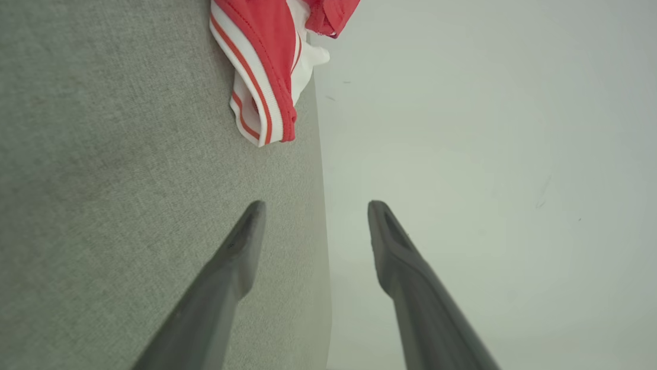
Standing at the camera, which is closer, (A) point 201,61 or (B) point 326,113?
(A) point 201,61

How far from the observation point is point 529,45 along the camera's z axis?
50.1cm

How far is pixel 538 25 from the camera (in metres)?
0.485

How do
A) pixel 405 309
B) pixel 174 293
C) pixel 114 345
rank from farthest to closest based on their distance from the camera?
pixel 174 293 → pixel 114 345 → pixel 405 309

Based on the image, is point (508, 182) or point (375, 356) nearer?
point (508, 182)

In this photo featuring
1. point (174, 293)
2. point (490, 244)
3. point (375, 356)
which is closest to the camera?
point (174, 293)

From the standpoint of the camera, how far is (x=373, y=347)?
99.5 centimetres

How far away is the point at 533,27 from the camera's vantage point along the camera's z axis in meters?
0.487

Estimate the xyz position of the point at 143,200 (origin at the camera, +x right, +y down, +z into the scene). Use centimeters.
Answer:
(-8.6, 0.7, 12.7)

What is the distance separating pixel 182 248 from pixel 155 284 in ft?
0.077

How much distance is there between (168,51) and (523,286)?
0.931 metres

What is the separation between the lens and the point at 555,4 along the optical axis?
0.467m

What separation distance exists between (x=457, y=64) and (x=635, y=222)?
1.771 feet

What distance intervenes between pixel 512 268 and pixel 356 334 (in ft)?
1.764

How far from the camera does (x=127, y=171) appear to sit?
0.119m

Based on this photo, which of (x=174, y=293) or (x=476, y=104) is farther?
(x=476, y=104)

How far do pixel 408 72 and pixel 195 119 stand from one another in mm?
474

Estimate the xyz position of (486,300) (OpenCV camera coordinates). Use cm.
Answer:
(45.1, 33.1, 80.7)

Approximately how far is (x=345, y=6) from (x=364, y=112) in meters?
0.370

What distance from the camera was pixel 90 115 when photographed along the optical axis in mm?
103

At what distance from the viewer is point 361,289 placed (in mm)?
853

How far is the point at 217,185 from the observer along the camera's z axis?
0.183 m

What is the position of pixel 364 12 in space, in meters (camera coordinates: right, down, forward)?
(0.061, -0.291, 0.498)
